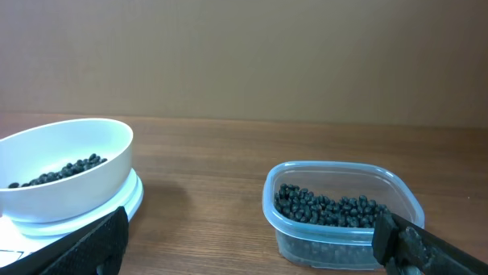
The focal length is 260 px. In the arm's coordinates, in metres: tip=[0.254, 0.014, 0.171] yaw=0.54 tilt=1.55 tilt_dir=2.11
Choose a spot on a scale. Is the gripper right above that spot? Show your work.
Scale: at (26, 237)
Going straight down, the gripper lands: below the image
Gap right in the image ≈ -0.254 m
Gap up in the image ≈ 0.133 m
Image right, in the arm's axes = (cos(yaw), sin(yaw)) = (cos(0.54), sin(0.54)) = (0.858, 0.514)
Image up, in the arm's axes = (-sin(yaw), cos(yaw)) = (-0.514, 0.858)
Move = gap right × image right + gap up × image up = -0.254 × (0.858, 0.514) + 0.133 × (-0.514, 0.858) = (-0.286, -0.016) m
Target = tip + move = (0.254, 0.014) + (-0.286, -0.016) = (-0.032, -0.002) m
Distance to move = √((-0.286)² + (-0.016)²) = 0.286 m
Lined up (within 0.02 m)? 0.286 ≥ 0.02, so no
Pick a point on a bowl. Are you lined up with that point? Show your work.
Bowl: at (38, 150)
Going straight down, the gripper lands: below the image
Gap right in the image ≈ -0.299 m
Gap up in the image ≈ 0.234 m
Image right, in the arm's axes = (cos(yaw), sin(yaw)) = (cos(0.54), sin(0.54)) = (0.858, 0.514)
Image up, in the arm's axes = (-sin(yaw), cos(yaw)) = (-0.514, 0.858)
Move = gap right × image right + gap up × image up = -0.299 × (0.858, 0.514) + 0.234 × (-0.514, 0.858) = (-0.377, 0.047) m
Target = tip + move = (0.254, 0.014) + (-0.377, 0.047) = (-0.123, 0.061) m
Distance to move = √((-0.377)² + 0.047²) = 0.380 m
Lined up (within 0.02 m)? 0.380 ≥ 0.02, so no
